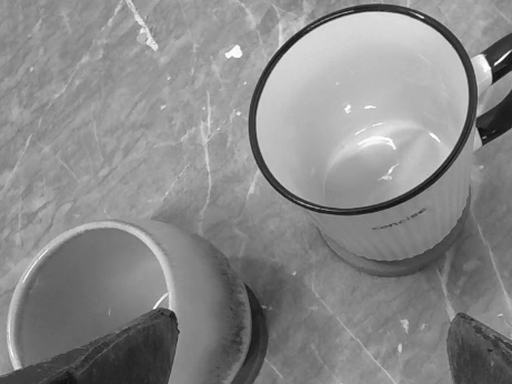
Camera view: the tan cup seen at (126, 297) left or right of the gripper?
left
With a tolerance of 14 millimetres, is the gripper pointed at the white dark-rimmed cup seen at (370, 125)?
No.
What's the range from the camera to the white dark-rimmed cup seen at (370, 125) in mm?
242
